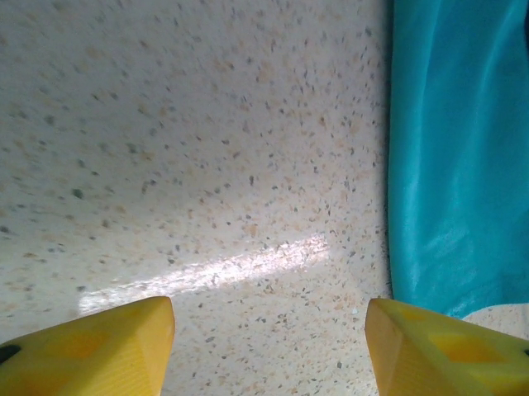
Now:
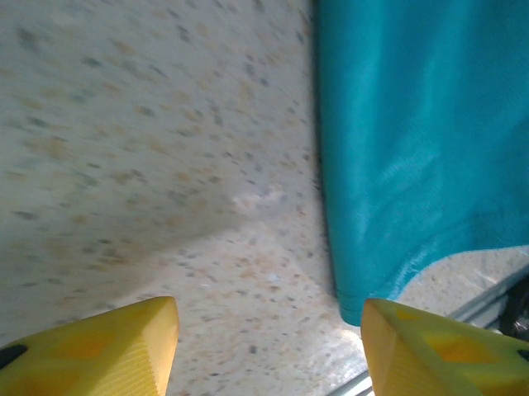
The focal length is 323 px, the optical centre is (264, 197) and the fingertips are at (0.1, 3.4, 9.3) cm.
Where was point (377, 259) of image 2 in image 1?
[427, 304]
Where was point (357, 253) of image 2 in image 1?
[411, 299]
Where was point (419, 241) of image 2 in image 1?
[459, 294]
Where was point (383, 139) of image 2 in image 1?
[426, 221]
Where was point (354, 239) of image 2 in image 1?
[408, 289]
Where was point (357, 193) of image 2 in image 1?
[410, 256]
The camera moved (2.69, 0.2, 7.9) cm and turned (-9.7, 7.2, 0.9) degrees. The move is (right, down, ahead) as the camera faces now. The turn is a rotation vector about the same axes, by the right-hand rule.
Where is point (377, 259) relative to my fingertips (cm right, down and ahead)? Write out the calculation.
In image 1: (427, 304)
Lens distortion: small, but there's too little parallax to triangulate reliably
Depth ≈ 15.2 cm
Right of the camera = (x - centre x) · depth / focal length = (377 - 264) · 15.2 / 323 = 5.3 cm
Down from the camera = (y - centre y) · depth / focal length = (259 - 197) · 15.2 / 323 = 2.9 cm
Offset = (right, down, depth) - fingertips = (5.3, 2.9, 15.2) - (0.1, 3.4, 9.3) = (5.2, -0.5, 5.9) cm
Between the fingers? no
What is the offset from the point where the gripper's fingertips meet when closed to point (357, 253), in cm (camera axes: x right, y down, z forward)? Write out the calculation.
In image 1: (411, 299)
Lens distortion: small, but there's too little parallax to triangulate reliably
Depth ≈ 13.9 cm
Right of the camera = (x - centre x) · depth / focal length = (357 - 264) · 13.9 / 323 = 4.0 cm
Down from the camera = (y - centre y) · depth / focal length = (253 - 197) · 13.9 / 323 = 2.4 cm
Offset = (right, down, depth) - fingertips = (4.0, 2.4, 13.9) - (0.1, 3.4, 9.3) = (3.9, -1.0, 4.6) cm
Between the fingers? no
